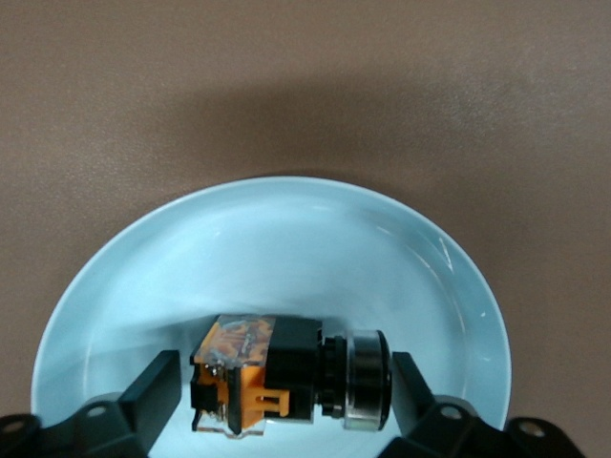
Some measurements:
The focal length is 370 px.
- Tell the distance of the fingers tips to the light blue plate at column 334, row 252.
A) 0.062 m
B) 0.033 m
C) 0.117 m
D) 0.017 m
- A) 0.062 m
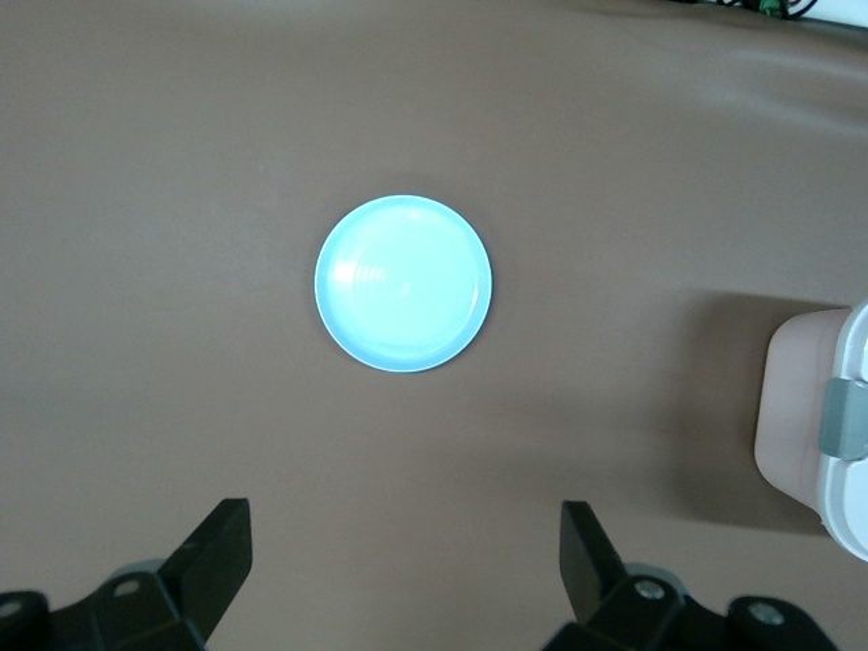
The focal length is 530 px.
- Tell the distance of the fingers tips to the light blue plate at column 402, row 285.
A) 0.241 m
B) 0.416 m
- B) 0.416 m
